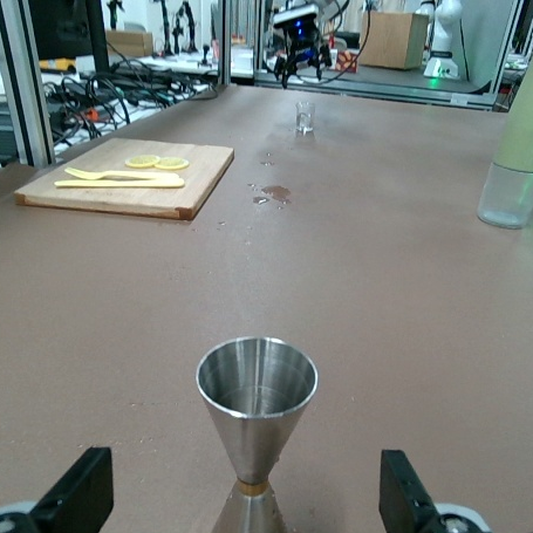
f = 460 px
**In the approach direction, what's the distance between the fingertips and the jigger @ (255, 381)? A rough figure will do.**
0.04 meters

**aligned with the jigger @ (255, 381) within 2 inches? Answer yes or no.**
Yes

